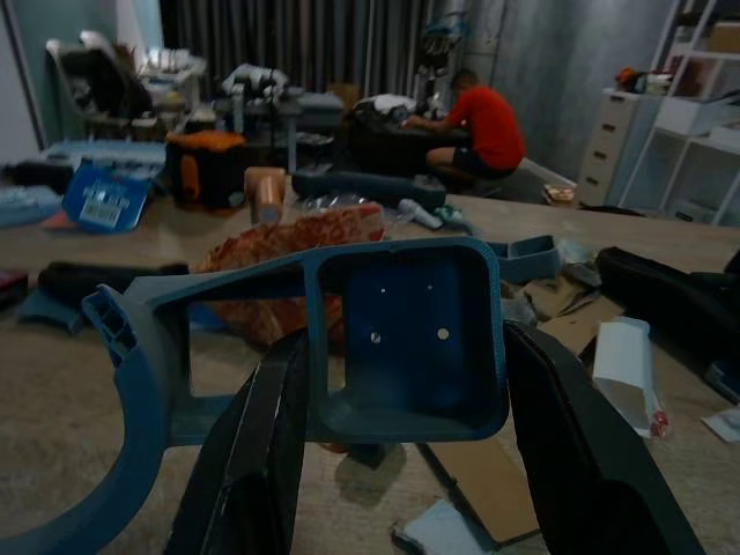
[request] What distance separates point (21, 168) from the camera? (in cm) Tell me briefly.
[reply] From the lens, point (21, 168) is about 55.3 centimeters away.
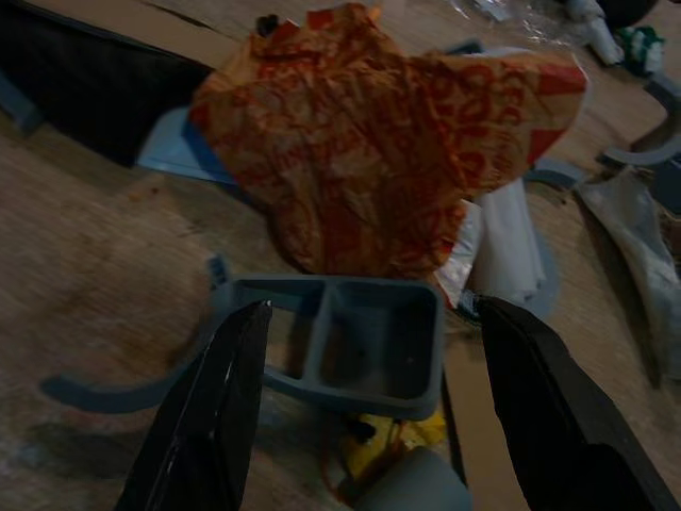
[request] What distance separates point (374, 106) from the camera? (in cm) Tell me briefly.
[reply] From the lens, point (374, 106) is about 16.0 centimeters away.
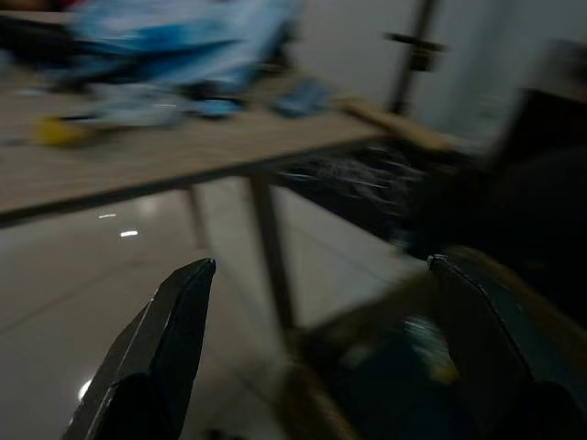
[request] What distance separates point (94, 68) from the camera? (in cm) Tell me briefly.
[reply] From the lens, point (94, 68) is about 44.4 centimeters away.
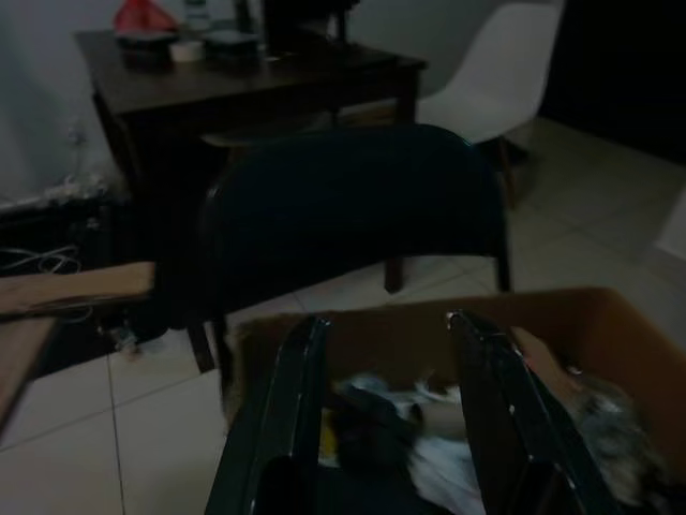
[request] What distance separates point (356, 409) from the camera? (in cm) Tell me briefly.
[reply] From the lens, point (356, 409) is about 47.0 centimeters away.
